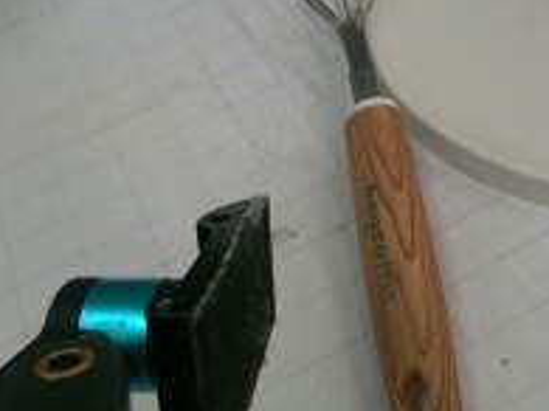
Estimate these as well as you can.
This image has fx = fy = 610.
[INFO] the spot at (99, 257) z-depth: 22 cm.
[INFO] the teal metal cylinder @ (108, 305) depth estimate: 8 cm.
[INFO] the spot at (85, 167) observed depth: 25 cm.
[INFO] distance the spot at (7, 277) to the teal metal cylinder @ (108, 305): 16 cm.
[INFO] the spot at (229, 344) or the spot at (474, 173) in front: The spot at (229, 344).
[INFO] the spot at (254, 344) camera depth: 9 cm.
[INFO] line length the spot at (446, 91) to the spot at (99, 257): 14 cm.
[INFO] the spot at (254, 344) → the spot at (85, 167) length: 18 cm.
